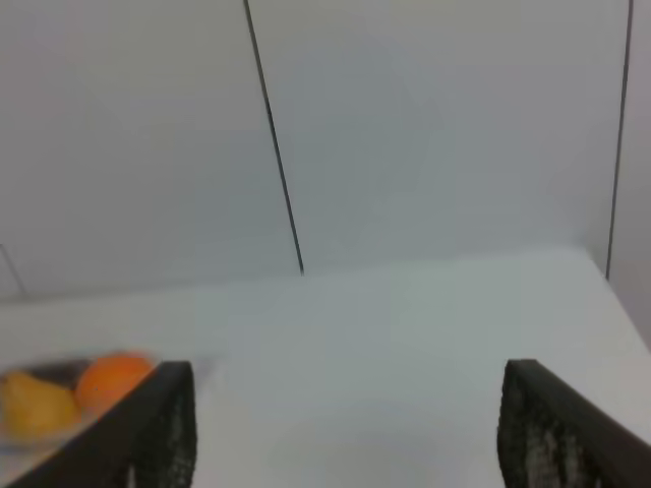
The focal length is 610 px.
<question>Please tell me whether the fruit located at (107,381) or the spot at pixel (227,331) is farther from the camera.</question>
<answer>the spot at pixel (227,331)</answer>
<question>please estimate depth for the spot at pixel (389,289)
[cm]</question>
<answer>about 71.8 cm</answer>
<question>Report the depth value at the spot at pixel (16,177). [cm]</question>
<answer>about 72.8 cm</answer>
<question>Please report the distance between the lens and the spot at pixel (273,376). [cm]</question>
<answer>about 62.0 cm</answer>
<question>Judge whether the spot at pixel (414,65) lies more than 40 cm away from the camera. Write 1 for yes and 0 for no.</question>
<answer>1</answer>
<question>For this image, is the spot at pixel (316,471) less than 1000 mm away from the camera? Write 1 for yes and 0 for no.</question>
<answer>1</answer>
